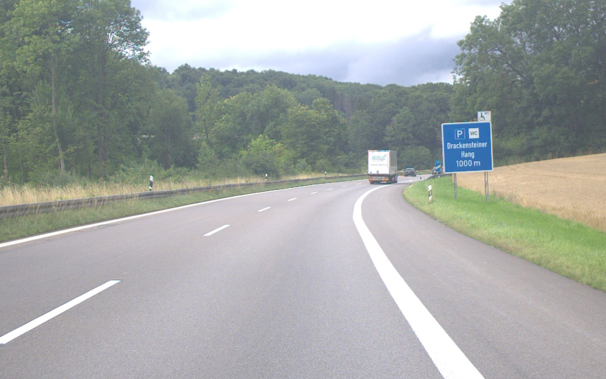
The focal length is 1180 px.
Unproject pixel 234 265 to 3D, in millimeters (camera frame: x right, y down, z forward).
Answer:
(-1128, 1242, 19452)

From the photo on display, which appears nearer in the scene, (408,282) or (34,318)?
(34,318)

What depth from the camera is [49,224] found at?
2975cm

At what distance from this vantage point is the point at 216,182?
71.3 m

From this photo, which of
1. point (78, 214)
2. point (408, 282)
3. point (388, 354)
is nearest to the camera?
point (388, 354)

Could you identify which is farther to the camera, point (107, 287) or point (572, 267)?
point (572, 267)

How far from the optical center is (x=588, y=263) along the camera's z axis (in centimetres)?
1887

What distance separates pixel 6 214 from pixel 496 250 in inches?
459

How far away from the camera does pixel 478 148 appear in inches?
2805

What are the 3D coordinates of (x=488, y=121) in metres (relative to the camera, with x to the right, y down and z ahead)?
(11.22, -4.08, 71.25)

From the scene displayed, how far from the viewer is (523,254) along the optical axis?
73.1ft

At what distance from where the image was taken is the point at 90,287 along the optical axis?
616 inches

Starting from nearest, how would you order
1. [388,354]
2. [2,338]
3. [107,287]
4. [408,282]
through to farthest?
[388,354], [2,338], [107,287], [408,282]

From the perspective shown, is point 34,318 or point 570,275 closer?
point 34,318

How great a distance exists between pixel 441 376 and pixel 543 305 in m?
5.09

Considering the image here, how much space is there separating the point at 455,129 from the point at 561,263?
52191mm

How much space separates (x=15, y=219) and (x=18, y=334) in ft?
57.6

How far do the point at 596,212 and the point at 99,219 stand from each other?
1995 centimetres

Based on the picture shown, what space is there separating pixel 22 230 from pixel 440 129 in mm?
46736

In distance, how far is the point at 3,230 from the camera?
26.0 meters

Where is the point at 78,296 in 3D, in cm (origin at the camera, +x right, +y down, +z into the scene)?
(-278, 131, 1455)

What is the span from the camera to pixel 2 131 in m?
70.1

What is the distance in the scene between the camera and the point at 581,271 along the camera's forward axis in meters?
18.0
